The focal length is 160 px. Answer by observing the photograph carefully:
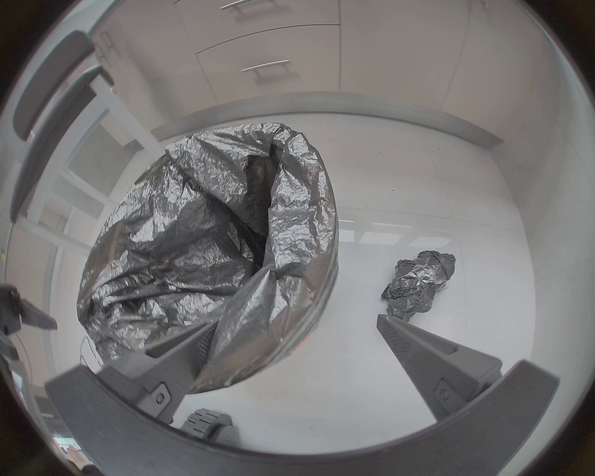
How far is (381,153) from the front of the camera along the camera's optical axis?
0.43 m

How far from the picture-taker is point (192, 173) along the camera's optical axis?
139 mm

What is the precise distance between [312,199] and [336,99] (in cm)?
63.6

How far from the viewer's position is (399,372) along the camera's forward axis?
21.9cm

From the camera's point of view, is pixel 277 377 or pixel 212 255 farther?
pixel 277 377

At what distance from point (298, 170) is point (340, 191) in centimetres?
30.7

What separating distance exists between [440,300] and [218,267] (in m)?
0.42

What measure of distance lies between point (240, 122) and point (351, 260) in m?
0.72

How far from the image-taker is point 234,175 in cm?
14.3

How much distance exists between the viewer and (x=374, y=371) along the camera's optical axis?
0.23 meters

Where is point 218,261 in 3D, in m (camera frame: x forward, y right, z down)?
(0.185, -0.098, 0.029)

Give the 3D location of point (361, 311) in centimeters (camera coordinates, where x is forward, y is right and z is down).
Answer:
(27.8, 12.3, 14.0)

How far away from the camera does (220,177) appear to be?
14.2 cm

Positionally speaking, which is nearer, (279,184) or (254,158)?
(279,184)

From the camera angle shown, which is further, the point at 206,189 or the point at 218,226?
the point at 218,226

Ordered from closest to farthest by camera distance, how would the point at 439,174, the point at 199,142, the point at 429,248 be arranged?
the point at 199,142
the point at 429,248
the point at 439,174

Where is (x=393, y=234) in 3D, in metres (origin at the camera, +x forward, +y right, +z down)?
(0.331, 0.219, -0.009)

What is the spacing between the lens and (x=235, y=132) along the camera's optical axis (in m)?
0.14

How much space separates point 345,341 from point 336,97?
2.433 feet

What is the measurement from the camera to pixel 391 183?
0.38 m

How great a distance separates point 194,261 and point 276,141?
6.37 inches

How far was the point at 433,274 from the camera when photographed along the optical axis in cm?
21.1

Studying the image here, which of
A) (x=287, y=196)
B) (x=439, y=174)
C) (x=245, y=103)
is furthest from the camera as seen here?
(x=245, y=103)
